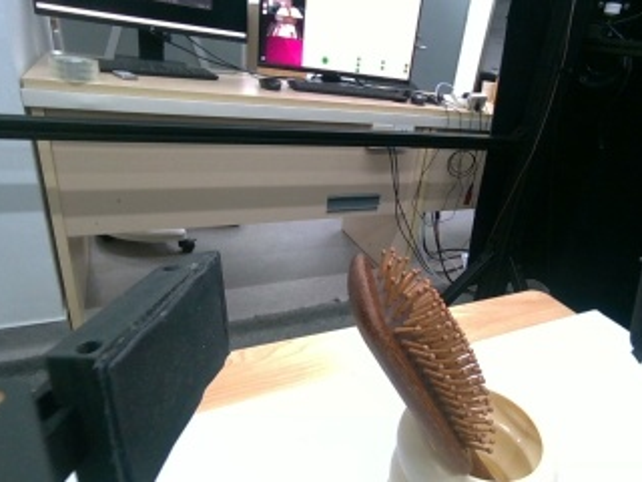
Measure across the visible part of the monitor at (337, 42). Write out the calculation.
Physical size ≈ 61.7 cm
Edge pixels: (259, 42), (416, 42)
Size in pixels = 416 - 259 = 157 px
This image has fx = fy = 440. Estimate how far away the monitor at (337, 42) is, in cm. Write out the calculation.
Distance from the camera = focal length * physical size / size in pixels = 440 * 61.7 / 157 = 172.9 cm
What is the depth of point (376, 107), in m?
1.48
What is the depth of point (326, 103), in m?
1.38
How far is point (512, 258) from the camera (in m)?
1.56
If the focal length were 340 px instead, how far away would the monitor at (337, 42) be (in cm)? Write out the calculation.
Distance from the camera = focal length * physical size / size in pixels = 340 * 61.7 / 157 = 133.6 cm
